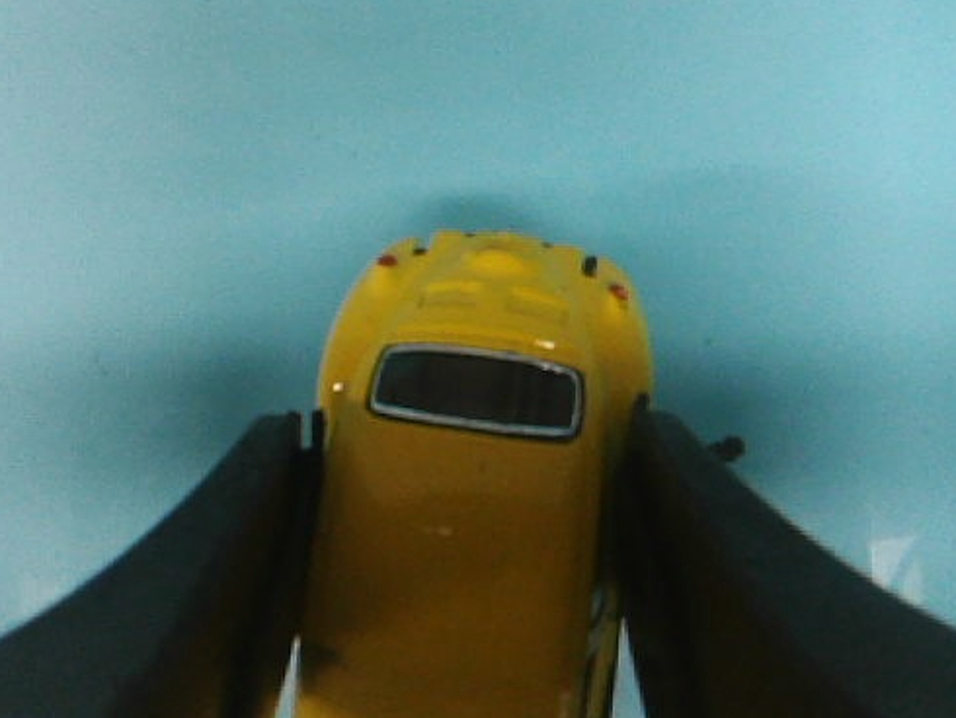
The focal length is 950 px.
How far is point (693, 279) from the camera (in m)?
0.187
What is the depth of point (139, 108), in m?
0.192
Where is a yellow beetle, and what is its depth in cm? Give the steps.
Location: (488, 359)
Opposite edges: (322, 493), (606, 520)
Size in the image = √((606 − 322)² + (520 − 493)²) = 285 px
Real size ≈ 3.3 cm
Depth = focal length × real size ÷ size in the image = 950 × 3.3 ÷ 285 = 11.0 cm
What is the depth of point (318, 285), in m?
0.188
